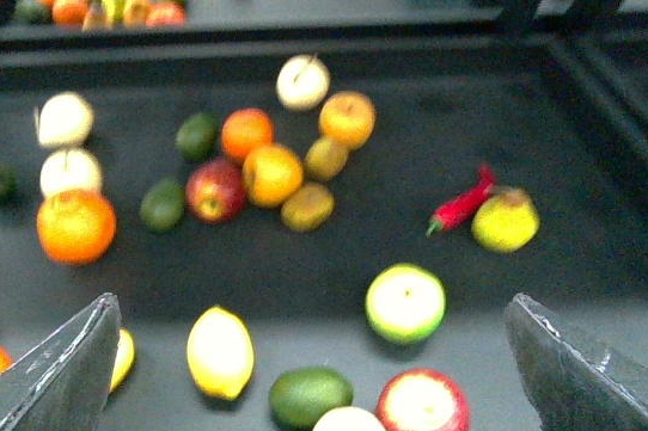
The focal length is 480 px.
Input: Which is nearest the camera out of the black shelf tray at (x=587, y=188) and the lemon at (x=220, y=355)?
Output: the lemon
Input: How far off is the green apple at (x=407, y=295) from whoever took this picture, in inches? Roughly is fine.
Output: roughly 20 inches
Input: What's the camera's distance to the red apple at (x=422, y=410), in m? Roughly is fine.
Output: roughly 0.43 meters
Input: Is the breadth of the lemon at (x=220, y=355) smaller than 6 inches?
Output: yep
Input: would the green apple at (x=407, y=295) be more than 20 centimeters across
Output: nope
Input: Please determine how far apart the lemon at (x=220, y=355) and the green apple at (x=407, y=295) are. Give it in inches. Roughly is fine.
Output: roughly 8 inches
